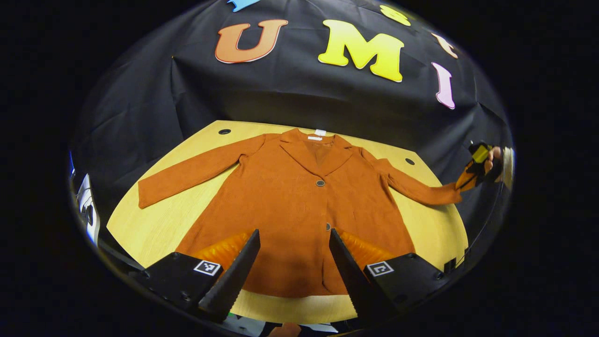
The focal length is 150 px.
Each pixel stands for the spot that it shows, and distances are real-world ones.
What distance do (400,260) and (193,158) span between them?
0.520 meters

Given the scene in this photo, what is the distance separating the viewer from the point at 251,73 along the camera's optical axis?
0.441 meters

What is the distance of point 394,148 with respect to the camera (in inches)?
24.14

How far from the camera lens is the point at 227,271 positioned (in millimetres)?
67

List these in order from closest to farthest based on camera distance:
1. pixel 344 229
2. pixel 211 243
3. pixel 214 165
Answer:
1. pixel 211 243
2. pixel 344 229
3. pixel 214 165

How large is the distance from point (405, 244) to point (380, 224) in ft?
0.282

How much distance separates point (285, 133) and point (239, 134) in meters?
0.183

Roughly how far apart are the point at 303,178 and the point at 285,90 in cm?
39.0

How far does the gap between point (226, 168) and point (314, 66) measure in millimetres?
493

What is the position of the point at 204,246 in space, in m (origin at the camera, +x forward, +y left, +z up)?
(0.192, 0.163, -0.148)

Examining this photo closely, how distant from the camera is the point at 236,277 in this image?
0.070m

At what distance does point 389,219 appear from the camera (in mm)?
285

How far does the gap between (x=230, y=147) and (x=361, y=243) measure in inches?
18.10

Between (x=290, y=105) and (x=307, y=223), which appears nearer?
(x=307, y=223)

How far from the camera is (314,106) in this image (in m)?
0.529

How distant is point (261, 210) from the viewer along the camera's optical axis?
0.931 ft

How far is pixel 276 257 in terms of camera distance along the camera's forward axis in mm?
206

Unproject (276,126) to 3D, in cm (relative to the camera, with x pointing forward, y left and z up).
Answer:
(62.6, 9.4, 23.0)

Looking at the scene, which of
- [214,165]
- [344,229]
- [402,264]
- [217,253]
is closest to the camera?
[402,264]

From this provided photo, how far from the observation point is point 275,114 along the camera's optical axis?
22.91 inches

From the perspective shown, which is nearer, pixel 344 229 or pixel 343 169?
pixel 344 229

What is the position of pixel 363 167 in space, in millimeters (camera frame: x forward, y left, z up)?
(438, -207, 17)

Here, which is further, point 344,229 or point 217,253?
point 344,229
